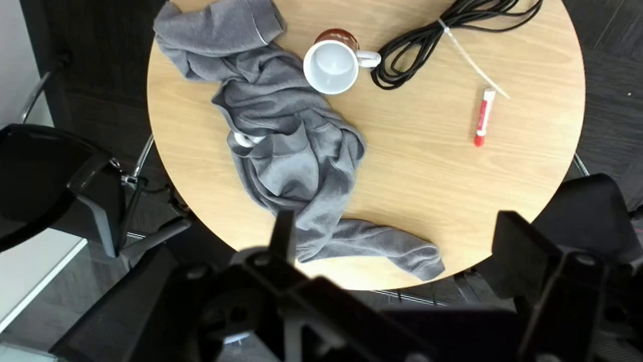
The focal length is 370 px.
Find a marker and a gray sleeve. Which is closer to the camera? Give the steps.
Marker: pixel (484, 118), depth: about 71.4 cm
Gray sleeve: pixel (381, 246), depth: about 89.3 cm
Comparison: 71.4 < 89.3
Closer: marker
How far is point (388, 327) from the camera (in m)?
0.079
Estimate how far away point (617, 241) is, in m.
1.129
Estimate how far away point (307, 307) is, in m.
0.087
